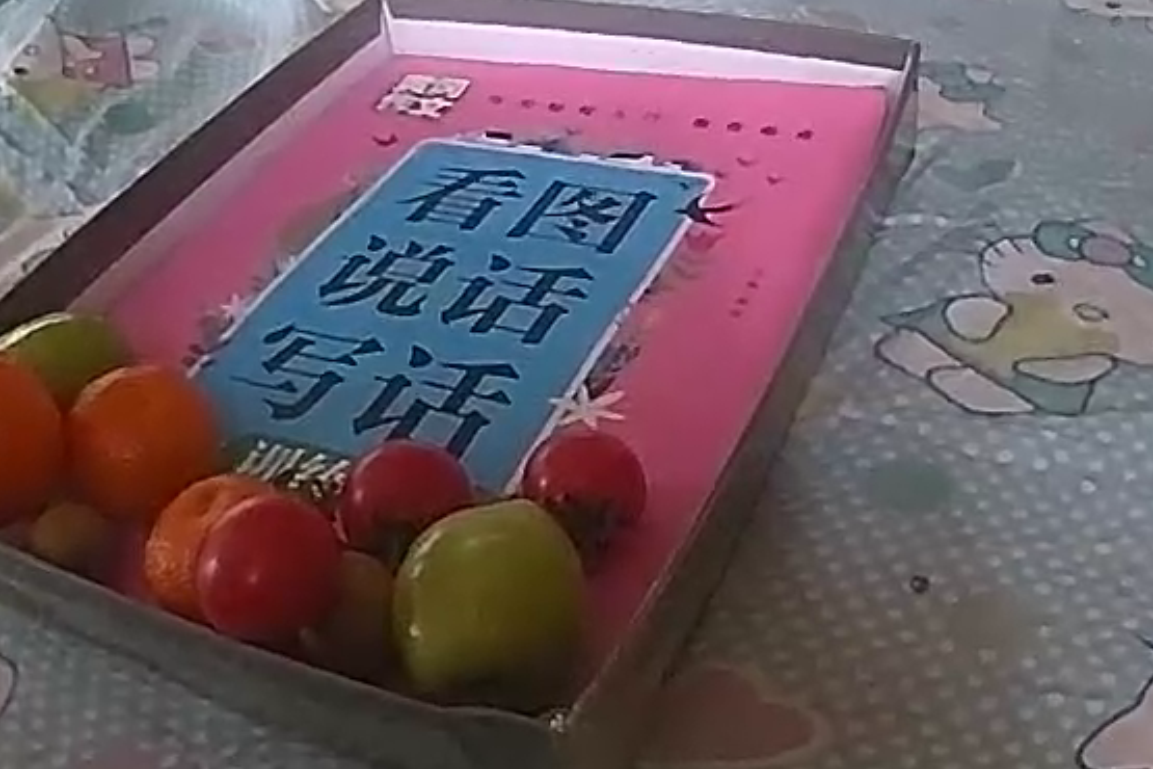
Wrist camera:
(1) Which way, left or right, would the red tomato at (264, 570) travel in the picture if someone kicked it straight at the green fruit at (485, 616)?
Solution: Right.
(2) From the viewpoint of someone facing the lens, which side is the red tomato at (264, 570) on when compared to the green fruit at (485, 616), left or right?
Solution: Right.
